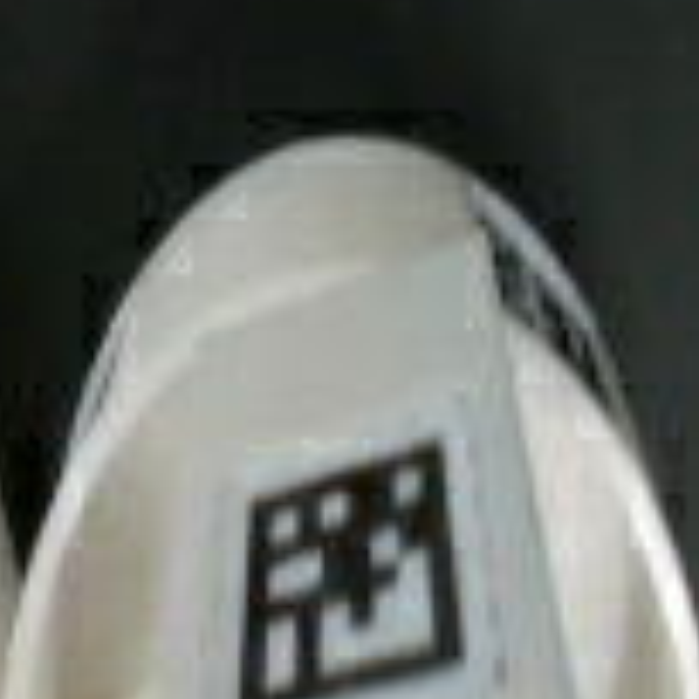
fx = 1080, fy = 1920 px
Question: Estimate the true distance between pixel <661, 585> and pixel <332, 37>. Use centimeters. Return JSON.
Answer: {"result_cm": 6.3}

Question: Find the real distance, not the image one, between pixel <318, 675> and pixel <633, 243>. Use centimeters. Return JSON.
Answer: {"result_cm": 8.9}

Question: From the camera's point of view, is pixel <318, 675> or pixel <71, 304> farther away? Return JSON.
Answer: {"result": "pixel <71, 304>"}

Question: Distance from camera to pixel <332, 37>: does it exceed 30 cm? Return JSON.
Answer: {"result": false}

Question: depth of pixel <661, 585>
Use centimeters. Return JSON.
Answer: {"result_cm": 15.0}

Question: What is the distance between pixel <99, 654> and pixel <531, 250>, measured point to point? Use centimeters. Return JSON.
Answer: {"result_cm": 7.3}

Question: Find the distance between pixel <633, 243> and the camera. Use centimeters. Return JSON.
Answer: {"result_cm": 16.8}

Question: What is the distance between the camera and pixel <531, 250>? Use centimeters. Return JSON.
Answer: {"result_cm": 16.1}

